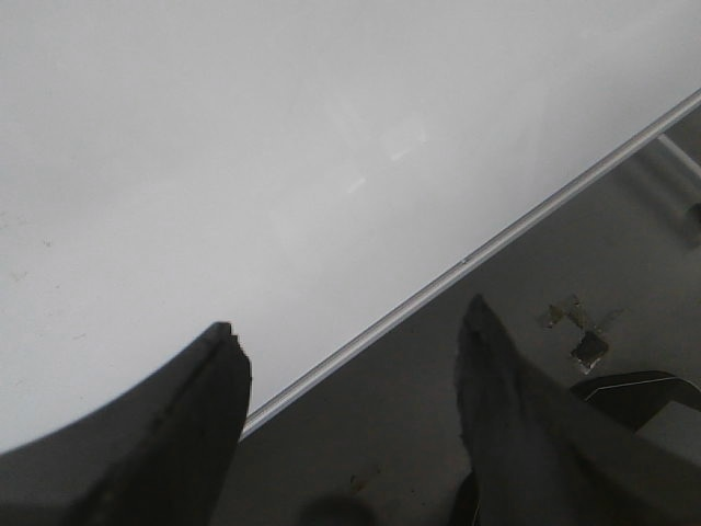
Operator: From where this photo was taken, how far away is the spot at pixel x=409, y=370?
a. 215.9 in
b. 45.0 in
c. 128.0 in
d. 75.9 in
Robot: b. 45.0 in
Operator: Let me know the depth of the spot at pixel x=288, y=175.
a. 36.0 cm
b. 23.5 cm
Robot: a. 36.0 cm
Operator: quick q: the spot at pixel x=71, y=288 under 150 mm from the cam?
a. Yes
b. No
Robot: b. No
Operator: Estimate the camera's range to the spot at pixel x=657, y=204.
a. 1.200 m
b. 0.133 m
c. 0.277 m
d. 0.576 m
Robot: a. 1.200 m
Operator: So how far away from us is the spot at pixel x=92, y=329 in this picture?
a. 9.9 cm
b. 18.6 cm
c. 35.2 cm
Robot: c. 35.2 cm
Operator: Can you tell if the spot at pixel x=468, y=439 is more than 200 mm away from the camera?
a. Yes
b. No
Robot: b. No
